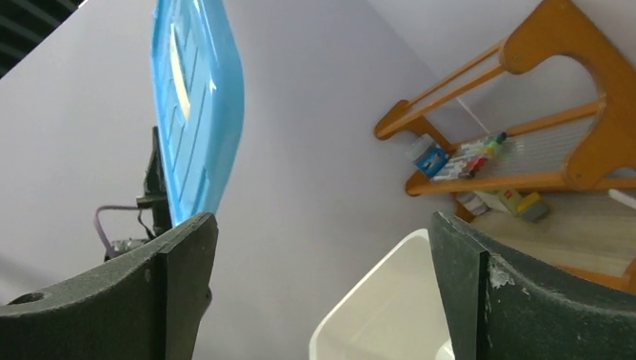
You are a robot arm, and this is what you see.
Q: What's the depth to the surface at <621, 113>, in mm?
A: 430 mm
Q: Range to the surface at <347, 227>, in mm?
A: 906 mm
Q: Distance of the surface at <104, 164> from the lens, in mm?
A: 867 mm
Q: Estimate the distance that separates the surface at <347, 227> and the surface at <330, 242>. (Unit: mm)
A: 49 mm
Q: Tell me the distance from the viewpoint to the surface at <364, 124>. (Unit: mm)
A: 890 mm
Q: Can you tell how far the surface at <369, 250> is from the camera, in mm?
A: 913 mm
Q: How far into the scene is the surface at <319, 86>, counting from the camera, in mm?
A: 879 mm
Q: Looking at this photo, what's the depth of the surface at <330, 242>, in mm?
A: 907 mm
